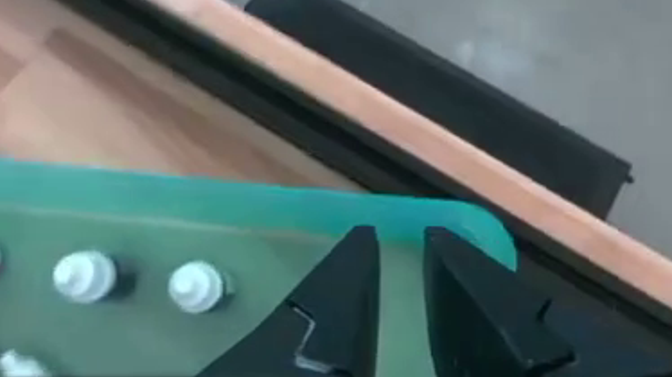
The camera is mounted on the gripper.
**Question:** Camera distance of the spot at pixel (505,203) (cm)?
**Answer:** 24.7 cm

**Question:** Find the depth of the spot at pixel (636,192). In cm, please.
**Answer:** 110.5 cm

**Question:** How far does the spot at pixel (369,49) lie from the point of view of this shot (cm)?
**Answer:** 70.3 cm

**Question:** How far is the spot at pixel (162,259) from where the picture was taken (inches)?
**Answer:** 10.0 in

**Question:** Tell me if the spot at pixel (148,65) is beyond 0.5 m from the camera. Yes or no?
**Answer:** no

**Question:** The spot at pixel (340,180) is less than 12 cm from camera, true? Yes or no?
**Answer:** no

